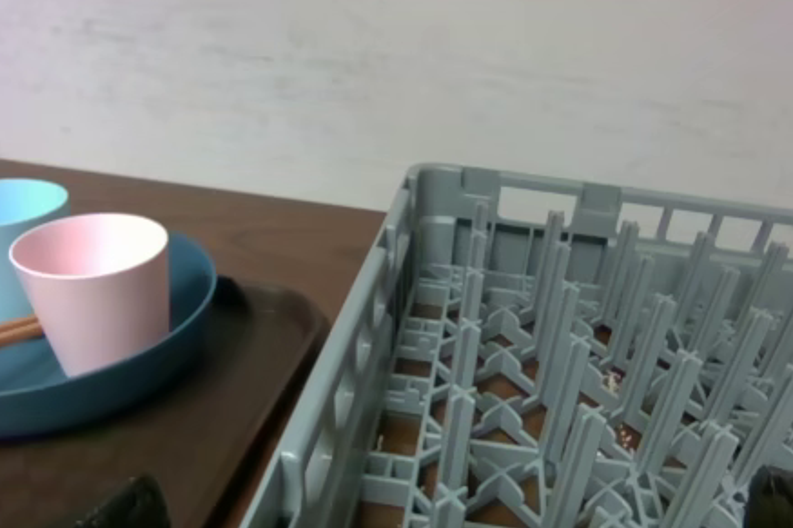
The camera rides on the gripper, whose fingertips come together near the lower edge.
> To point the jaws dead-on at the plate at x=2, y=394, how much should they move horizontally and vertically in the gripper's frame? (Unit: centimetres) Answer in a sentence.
Move the gripper 20.2 cm to the left and 7.5 cm down.
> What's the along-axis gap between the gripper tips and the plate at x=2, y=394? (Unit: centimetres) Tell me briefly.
15.2 cm ahead.
